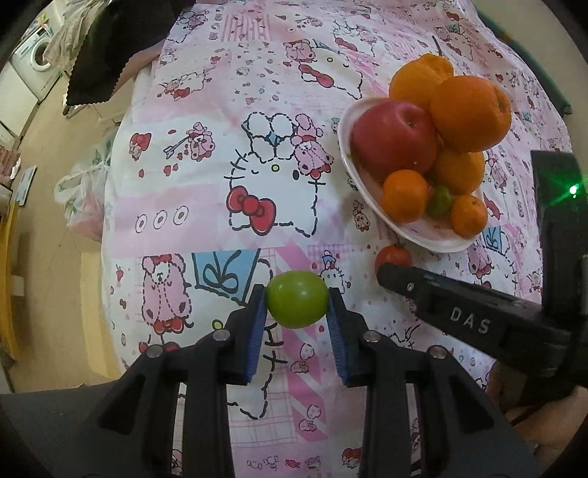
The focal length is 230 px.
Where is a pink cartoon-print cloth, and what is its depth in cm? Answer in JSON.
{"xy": [229, 188], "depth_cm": 18.3}
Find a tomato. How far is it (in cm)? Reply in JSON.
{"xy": [393, 254], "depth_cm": 17.0}
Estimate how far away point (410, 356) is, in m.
0.07
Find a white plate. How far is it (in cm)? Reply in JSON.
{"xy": [433, 234], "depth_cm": 19.8}
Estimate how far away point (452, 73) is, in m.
0.15
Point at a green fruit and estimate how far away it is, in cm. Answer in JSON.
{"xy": [297, 296], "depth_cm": 11.4}
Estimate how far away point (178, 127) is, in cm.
19.3
